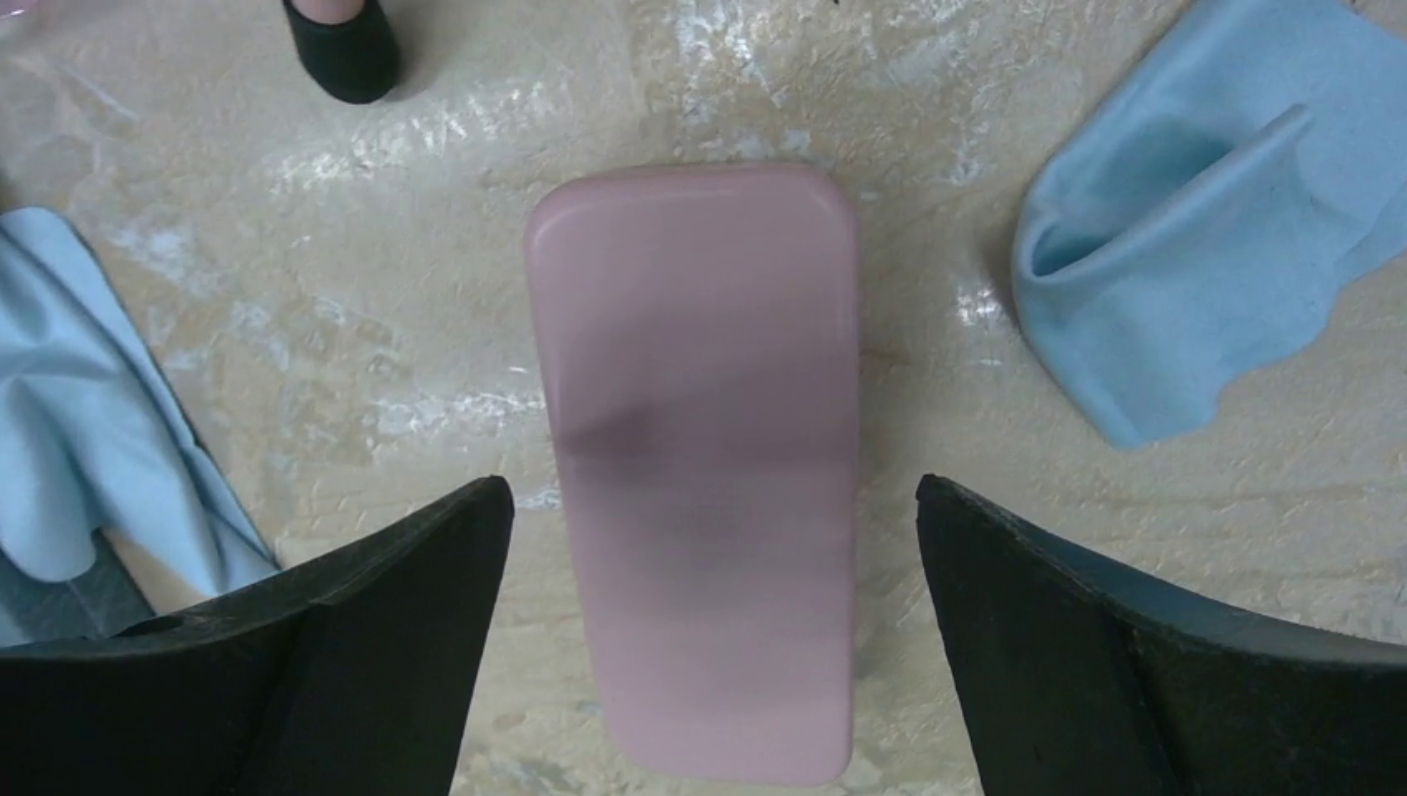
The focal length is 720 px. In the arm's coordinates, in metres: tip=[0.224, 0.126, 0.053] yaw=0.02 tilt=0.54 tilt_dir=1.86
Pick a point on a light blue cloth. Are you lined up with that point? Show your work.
Light blue cloth: pixel (1218, 203)
Where the gripper would land: (719, 503)
Error right in the picture ~ 0.093 m
Error up in the picture ~ 0.066 m
Picture right, in the arm's axes = (cos(yaw), sin(yaw)) = (cos(0.02), sin(0.02)) = (1.000, 0.020)
Picture up, in the arm's axes = (-sin(yaw), cos(yaw)) = (-0.020, 1.000)
Move = error right * picture right + error up * picture up = 0.093 * (1.000, 0.020) + 0.066 * (-0.020, 1.000) = (0.092, 0.068) m
Goal = tip + move = (0.224, 0.126) + (0.092, 0.068) = (0.316, 0.194) m
Length of the move = sqrt(0.092**2 + 0.068**2) = 0.114 m
Lined up (within 0.02 m)? 0.114 >= 0.02, so no
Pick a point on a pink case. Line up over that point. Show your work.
Pink case: pixel (696, 257)
Where the gripper would land: (719, 503)
Error right in the picture ~ -0.004 m
Error up in the picture ~ 0.055 m
Picture right, in the arm's axes = (cos(yaw), sin(yaw)) = (cos(0.02), sin(0.02)) = (1.000, 0.020)
Picture up, in the arm's axes = (-sin(yaw), cos(yaw)) = (-0.020, 1.000)
Move = error right * picture right + error up * picture up = -0.004 * (1.000, 0.020) + 0.055 * (-0.020, 1.000) = (-0.005, 0.055) m
Goal = tip + move = (0.224, 0.126) + (-0.005, 0.055) = (0.219, 0.181) m
Length of the move = sqrt((-0.005)**2 + 0.055**2) = 0.055 m
Lined up to begin with (within 0.02 m)? 0.055 >= 0.02, so no
